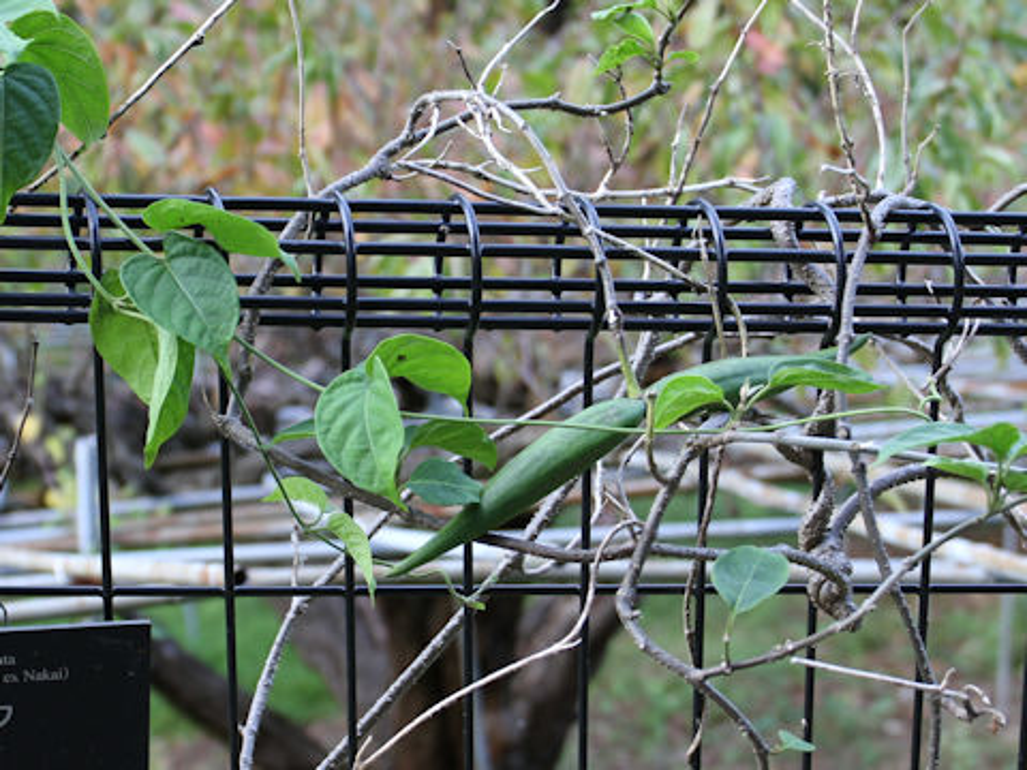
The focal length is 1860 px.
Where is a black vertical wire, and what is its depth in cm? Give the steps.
Pixel: (99, 424)
Edge pixels: (90, 202), (108, 617)
Span in pixels = √((108 - 90)² + (617 - 202)²) = 415 px
True span ≈ 19.4 cm
Distance = focal length · true span / span in pixels = 1860 · 19.4 / 415 = 86.9 cm
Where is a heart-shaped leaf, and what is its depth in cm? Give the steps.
Pixel: (144, 362)
Edge pixels: (101, 279), (176, 430)
Span in pixels = √((176 - 101)² + (430 - 279)²) = 169 px
True span ≈ 7.1 cm
Distance = focal length · true span / span in pixels = 1860 · 7.1 / 169 = 78.1 cm
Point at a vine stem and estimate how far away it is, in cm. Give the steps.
Pixel: (101, 202)
Edge pixels: (54, 146), (155, 257)
Span in pixels = √((155 - 54)² + (257 - 146)²) = 150 px
True span ≈ 6.2 cm
Distance = focal length · true span / span in pixels = 1860 · 6.2 / 150 = 76.9 cm
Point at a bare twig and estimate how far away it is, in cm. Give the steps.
Pixel: (957, 698)
Edge pixels: (790, 659), (1004, 715)
Span in pixels = √((1004 - 790)² + (715 - 659)²) = 221 px
True span ≈ 9.0 cm
Distance = focal length · true span / span in pixels = 1860 · 9.0 / 221 = 75.7 cm
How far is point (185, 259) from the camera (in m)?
0.738
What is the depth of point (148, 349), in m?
0.783
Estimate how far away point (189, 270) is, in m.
0.737
